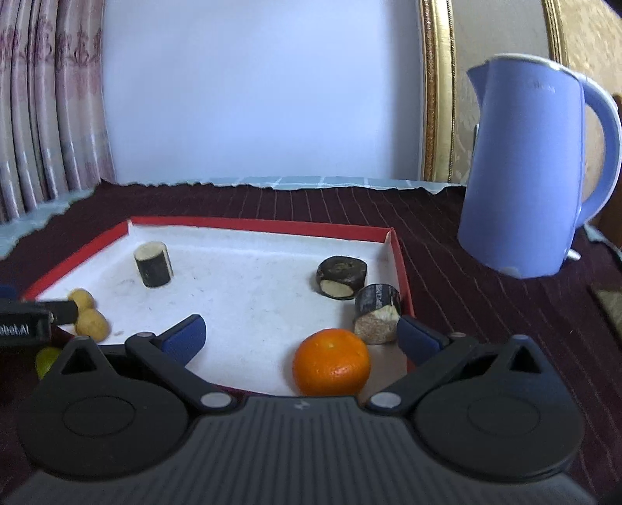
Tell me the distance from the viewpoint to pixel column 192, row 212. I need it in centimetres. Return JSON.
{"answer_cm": 44.1}
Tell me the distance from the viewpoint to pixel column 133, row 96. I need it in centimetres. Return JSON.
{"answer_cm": 89.6}
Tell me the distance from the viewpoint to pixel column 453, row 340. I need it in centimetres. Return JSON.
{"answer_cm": 8.4}
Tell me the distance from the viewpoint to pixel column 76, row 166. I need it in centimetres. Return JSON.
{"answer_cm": 91.8}
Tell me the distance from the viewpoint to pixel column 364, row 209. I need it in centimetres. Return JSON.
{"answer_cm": 42.1}
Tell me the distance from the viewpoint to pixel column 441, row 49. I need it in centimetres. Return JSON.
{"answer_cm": 49.6}
